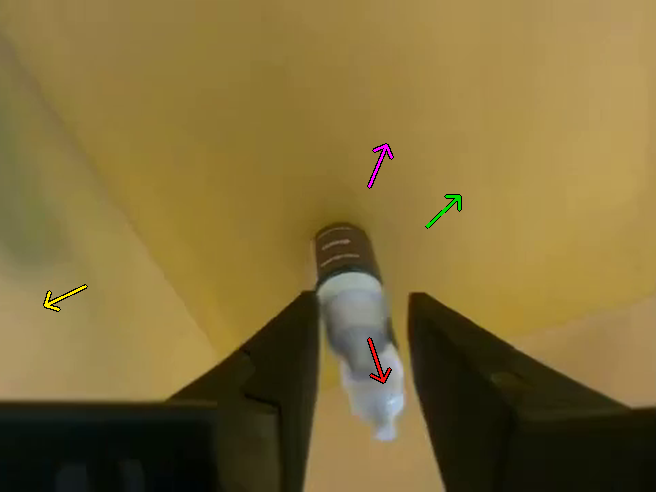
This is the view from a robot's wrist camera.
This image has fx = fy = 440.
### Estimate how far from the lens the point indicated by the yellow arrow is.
138 mm

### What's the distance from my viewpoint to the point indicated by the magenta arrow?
118 mm

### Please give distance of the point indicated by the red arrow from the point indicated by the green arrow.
61 mm

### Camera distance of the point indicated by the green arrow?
129 mm

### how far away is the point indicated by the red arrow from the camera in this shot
96 mm

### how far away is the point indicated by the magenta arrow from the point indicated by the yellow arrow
116 mm

